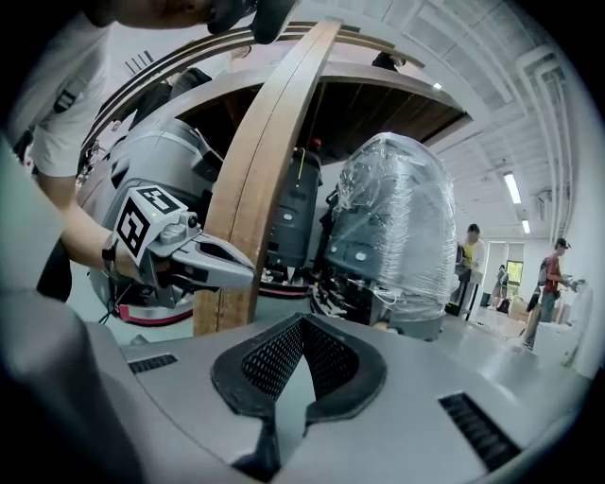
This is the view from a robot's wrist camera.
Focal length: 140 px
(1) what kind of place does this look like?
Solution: it looks like a big indoor workshop or lab with white walls and a smooth floor.
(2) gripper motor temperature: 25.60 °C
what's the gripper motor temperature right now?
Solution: 25.60 °C
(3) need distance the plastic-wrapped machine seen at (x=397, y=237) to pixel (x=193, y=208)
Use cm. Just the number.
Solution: 78.0
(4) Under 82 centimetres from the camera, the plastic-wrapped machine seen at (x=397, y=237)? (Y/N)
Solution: Y
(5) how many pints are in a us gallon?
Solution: 8 pints
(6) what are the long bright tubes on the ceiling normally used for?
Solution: they're normally used to light up the room.
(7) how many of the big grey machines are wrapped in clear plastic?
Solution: just one of them is wrapped in clear plastic.
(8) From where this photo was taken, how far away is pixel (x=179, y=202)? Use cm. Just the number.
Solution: 17.3
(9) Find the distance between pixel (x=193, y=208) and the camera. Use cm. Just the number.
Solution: 42.9
